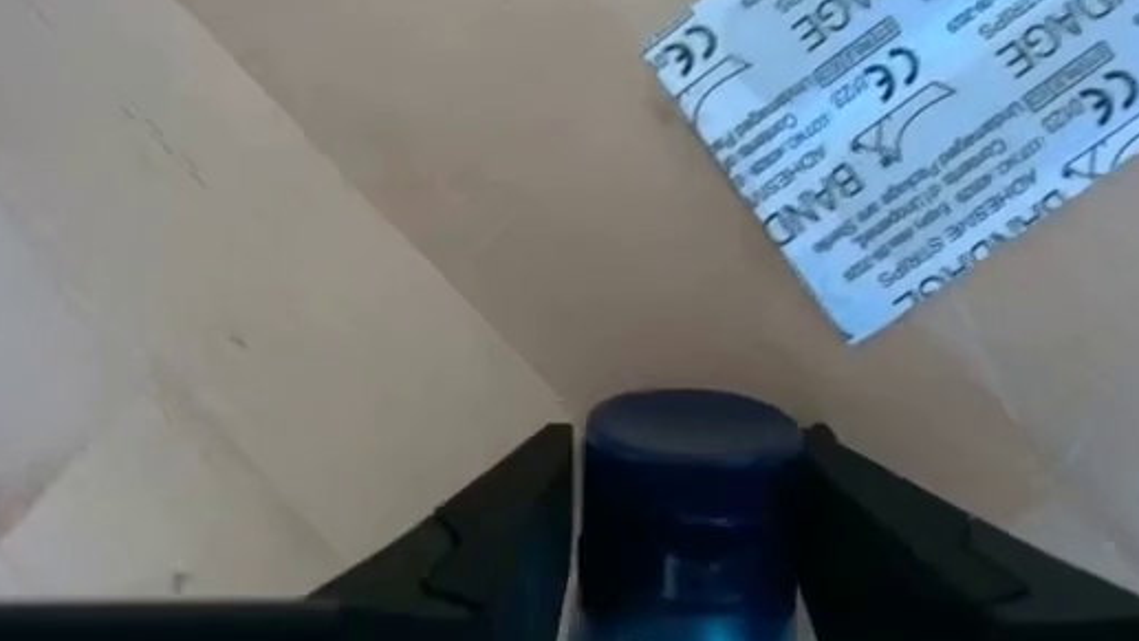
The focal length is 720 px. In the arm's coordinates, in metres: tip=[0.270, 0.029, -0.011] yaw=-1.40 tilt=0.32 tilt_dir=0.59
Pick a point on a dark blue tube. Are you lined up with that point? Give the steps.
Dark blue tube: at (688, 525)
Going straight down, the gripper lands at: (686, 457)
Offset right in the picture ≈ 0.002 m
Offset up in the picture ≈ -0.002 m
Picture right, in the arm's axes = (cos(yaw), sin(yaw)) = (cos(-1.40), sin(-1.40)) = (0.170, -0.985)
Picture up, in the arm's axes = (-sin(yaw), cos(yaw)) = (0.985, 0.170)
Move = offset right × picture right + offset up × picture up = 0.002 × (0.170, -0.985) + (-0.002) × (0.985, 0.170) = (-0.002, -0.002) m
Goal = tip + move = (0.270, 0.029) + (-0.002, -0.002) = (0.268, 0.027) m
Distance to move = √((-0.002)² + (-0.002)²) = 0.003 m
Lined up (within 0.02 m)? 0.003 < 0.02, so yes
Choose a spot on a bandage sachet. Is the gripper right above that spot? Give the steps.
Bandage sachet: at (974, 106)
Going straight down, the gripper lands at: (686, 457)
Offset right in the picture ≈ 0.041 m
Offset up in the picture ≈ 0.052 m
Picture right, in the arm's axes = (cos(yaw), sin(yaw)) = (cos(-1.40), sin(-1.40)) = (0.170, -0.985)
Picture up, in the arm's axes = (-sin(yaw), cos(yaw)) = (0.985, 0.170)
Move = offset right × picture right + offset up × picture up = 0.041 × (0.170, -0.985) + 0.052 × (0.985, 0.170) = (0.058, -0.032) m
Goal = tip + move = (0.270, 0.029) + (0.058, -0.032) = (0.328, -0.003) m
Distance to move = √(0.058² + (-0.032)²) = 0.066 m
Lined up (within 0.02 m)? 0.066 ≥ 0.02, so no
